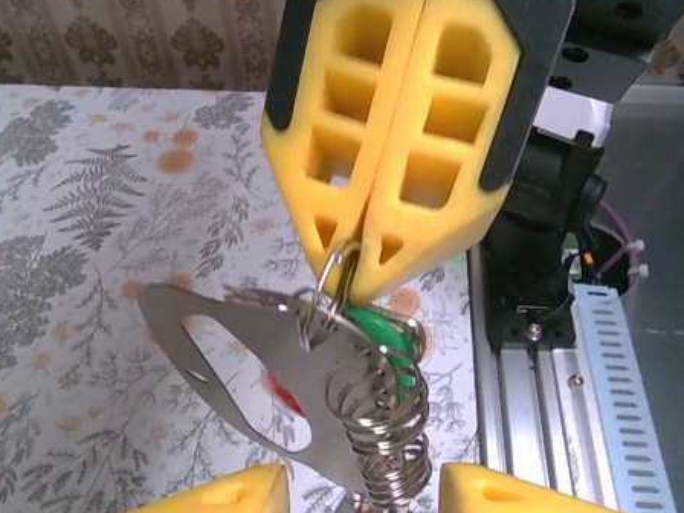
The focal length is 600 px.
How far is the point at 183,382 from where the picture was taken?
0.47 meters

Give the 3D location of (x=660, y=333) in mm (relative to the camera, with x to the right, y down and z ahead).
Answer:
(268, 65, 490)

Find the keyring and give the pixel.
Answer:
[173,318]

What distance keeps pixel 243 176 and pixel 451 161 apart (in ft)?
1.77

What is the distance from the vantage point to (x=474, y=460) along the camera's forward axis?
0.42m

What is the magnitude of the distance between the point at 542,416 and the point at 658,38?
1.194 feet

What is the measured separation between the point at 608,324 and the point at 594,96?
38.6cm

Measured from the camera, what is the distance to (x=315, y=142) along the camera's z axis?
121mm

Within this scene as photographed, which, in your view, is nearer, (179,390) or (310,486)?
(310,486)

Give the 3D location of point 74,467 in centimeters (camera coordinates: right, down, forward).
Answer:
(-19.3, 15.3, 42.6)

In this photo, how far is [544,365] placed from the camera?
1.554ft

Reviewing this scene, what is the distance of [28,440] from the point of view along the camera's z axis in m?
0.44

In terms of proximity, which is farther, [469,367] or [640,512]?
[469,367]

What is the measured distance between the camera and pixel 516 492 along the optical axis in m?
0.08

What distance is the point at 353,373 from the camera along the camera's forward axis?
12.8 centimetres

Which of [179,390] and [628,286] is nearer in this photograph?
[179,390]

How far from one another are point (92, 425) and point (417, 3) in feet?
1.41

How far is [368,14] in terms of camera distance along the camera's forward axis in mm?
115
